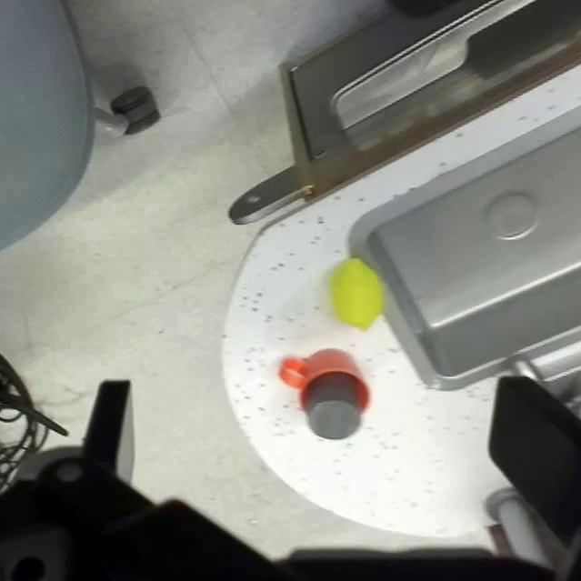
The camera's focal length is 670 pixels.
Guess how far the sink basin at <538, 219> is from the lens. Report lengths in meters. 0.565 m
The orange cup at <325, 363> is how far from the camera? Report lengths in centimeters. 56.6 cm
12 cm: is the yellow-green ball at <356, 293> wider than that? no
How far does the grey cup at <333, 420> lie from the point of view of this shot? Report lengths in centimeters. 52.4 cm
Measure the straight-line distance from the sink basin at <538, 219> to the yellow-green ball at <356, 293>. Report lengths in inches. 7.5 in
